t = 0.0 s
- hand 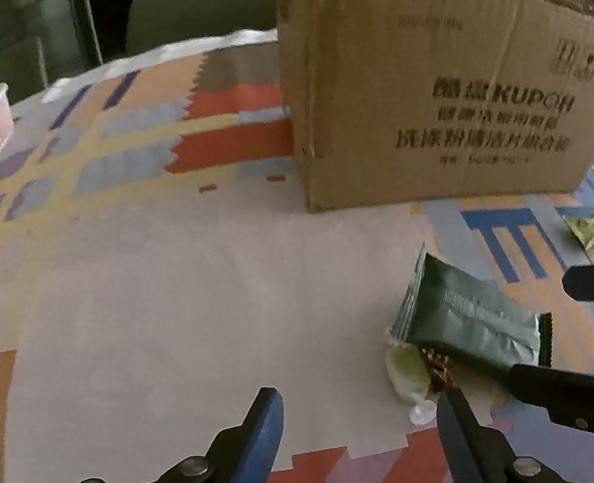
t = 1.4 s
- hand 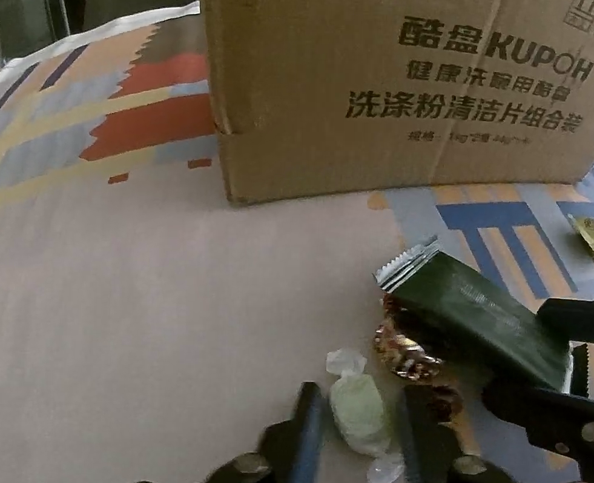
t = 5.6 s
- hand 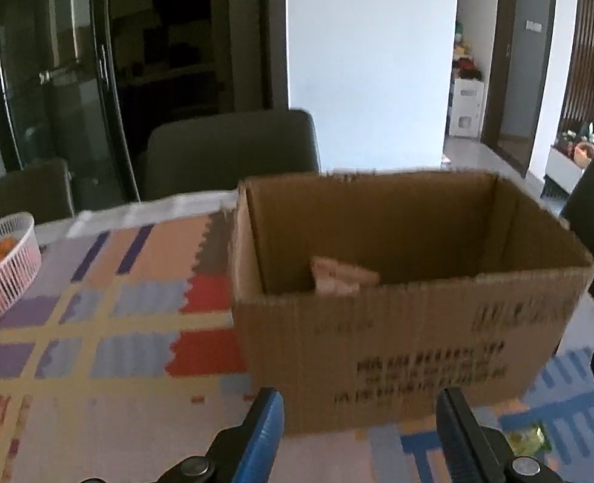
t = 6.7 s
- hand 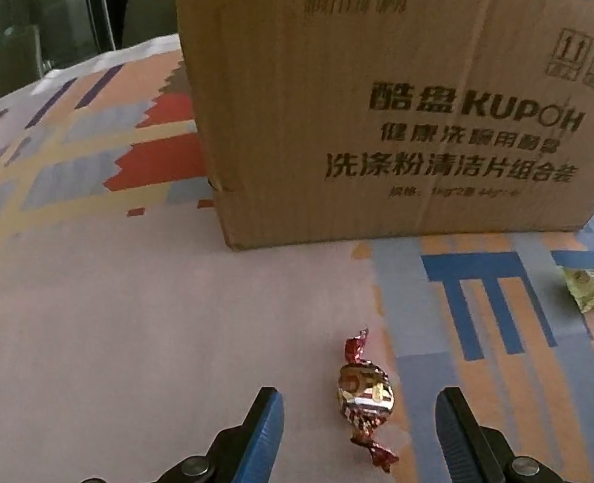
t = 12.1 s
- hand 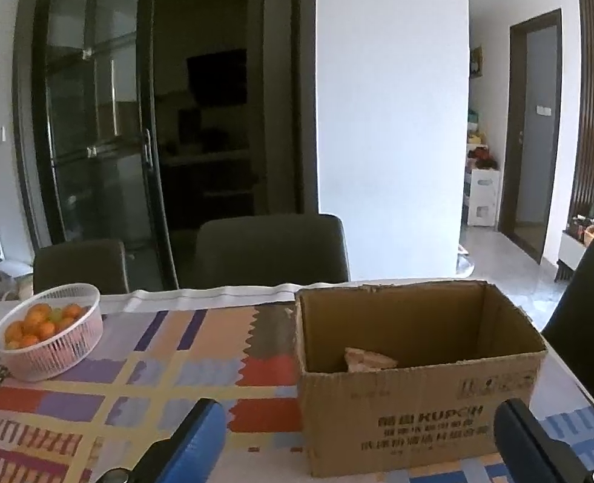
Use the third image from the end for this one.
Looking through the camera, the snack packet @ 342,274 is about 331 mm away.
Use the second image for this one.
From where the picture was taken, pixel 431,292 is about 113 mm away.
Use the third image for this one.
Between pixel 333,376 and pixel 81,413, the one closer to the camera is pixel 333,376.
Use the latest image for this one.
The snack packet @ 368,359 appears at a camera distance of 419 mm.
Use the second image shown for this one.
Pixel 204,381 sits 125 mm from the camera.
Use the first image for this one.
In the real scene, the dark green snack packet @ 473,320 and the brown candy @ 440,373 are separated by 28 mm, point to point.
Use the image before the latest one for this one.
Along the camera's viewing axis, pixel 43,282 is 196 mm out.
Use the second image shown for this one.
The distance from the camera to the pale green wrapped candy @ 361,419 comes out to 108 mm.
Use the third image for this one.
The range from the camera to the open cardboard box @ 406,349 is 205 mm.
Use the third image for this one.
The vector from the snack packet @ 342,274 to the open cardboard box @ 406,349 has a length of 132 mm.
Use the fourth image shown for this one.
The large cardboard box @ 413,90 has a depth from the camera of 127 mm.
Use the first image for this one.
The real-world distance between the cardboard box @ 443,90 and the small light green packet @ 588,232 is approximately 148 mm.
